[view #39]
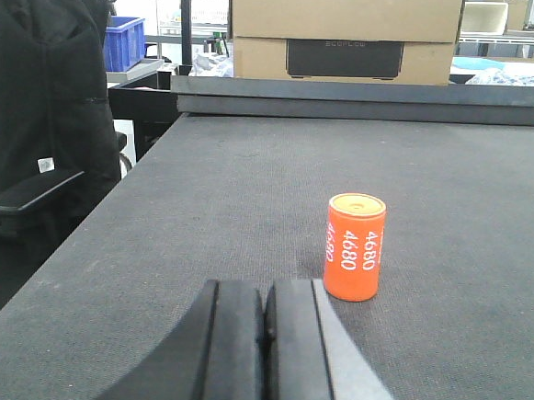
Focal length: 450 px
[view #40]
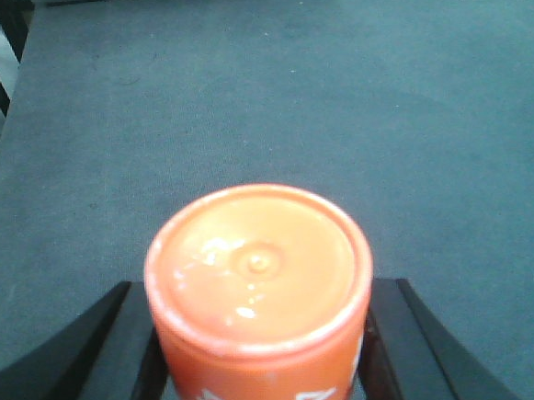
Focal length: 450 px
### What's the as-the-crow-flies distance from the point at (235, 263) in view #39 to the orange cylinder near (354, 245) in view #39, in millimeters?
Looks like 121 millimetres.

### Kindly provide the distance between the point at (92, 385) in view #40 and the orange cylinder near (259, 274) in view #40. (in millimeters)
It's about 35 millimetres.

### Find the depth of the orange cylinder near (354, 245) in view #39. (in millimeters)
Close to 356 millimetres.

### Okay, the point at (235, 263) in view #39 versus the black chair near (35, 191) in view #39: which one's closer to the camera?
The point at (235, 263) in view #39 is closer.

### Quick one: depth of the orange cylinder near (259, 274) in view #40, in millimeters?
Roughly 91 millimetres.

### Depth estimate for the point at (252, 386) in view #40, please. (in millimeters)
Looks like 82 millimetres.

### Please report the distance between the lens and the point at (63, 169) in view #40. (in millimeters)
Somewhere near 577 millimetres.

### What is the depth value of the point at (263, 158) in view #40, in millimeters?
Looks like 596 millimetres.

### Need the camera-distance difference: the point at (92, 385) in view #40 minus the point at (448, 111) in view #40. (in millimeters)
Just about -590 millimetres.

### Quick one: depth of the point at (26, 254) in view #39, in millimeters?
I'd estimate 1003 millimetres.

